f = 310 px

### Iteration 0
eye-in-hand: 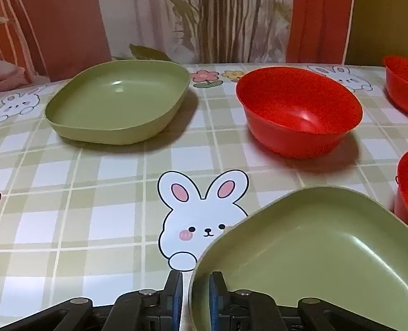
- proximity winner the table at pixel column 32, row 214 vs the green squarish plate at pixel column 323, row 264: The green squarish plate
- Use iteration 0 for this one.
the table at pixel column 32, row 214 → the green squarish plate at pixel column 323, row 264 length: 21 centimeters
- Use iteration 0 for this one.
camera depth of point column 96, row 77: 34 centimeters

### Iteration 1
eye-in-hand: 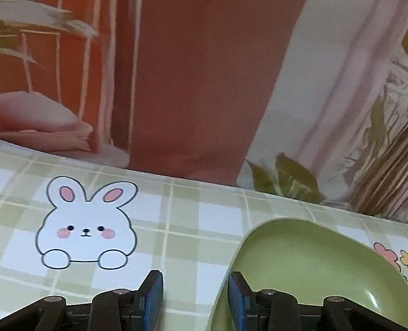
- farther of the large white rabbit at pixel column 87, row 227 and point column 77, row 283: The large white rabbit at pixel column 87, row 227
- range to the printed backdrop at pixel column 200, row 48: 21 centimeters

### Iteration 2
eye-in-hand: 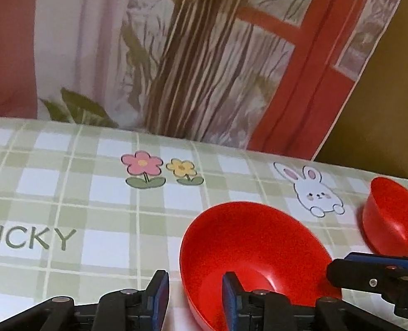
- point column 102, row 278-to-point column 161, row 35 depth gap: 10 centimeters
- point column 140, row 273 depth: 20 centimeters
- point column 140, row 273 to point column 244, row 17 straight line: 25 centimeters

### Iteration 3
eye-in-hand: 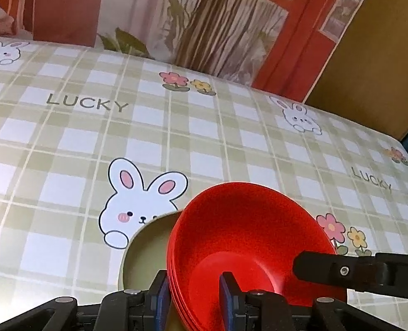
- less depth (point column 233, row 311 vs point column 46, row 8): Point column 233, row 311
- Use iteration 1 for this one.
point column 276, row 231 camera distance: 18 centimeters
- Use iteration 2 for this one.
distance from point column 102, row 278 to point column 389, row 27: 42 centimeters
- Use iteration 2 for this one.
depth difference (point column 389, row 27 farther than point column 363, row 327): 24 centimeters
